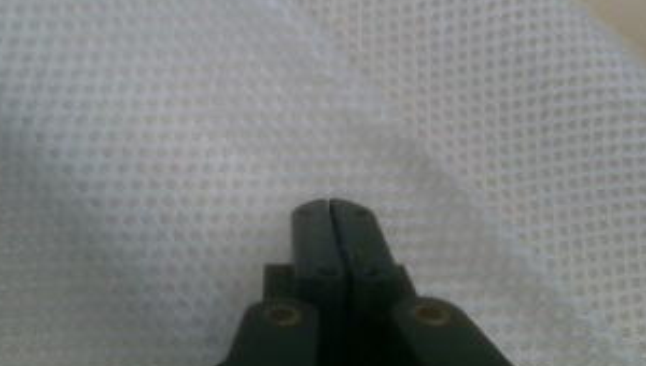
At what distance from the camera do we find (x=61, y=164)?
12.2cm

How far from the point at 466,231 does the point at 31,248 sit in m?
0.12

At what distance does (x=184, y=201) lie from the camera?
0.411ft

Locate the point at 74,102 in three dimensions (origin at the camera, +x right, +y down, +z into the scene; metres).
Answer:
(-0.069, -0.023, 0.126)

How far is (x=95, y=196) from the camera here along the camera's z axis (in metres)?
0.12

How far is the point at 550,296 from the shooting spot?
0.14 meters

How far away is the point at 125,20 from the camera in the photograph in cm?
13.5

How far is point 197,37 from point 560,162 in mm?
113

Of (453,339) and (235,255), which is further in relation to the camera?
(235,255)

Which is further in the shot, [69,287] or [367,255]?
[69,287]

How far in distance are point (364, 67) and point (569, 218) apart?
0.07m

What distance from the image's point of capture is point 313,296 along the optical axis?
76 mm

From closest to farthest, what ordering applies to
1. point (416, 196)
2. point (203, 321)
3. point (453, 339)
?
point (453, 339) < point (203, 321) < point (416, 196)

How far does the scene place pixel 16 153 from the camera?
12.2 cm

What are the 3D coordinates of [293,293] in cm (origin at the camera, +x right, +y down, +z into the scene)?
(-0.5, 1.9, 7.7)

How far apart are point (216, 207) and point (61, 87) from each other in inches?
2.18

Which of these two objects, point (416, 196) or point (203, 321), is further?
point (416, 196)

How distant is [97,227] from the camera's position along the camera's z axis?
0.12 m

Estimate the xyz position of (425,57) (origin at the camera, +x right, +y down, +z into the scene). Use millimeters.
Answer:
(31, -38, 147)

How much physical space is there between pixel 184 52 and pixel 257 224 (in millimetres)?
56

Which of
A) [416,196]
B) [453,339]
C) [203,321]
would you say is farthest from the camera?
[416,196]

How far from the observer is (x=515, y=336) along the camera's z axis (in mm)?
131

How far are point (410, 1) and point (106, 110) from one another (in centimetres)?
9.6
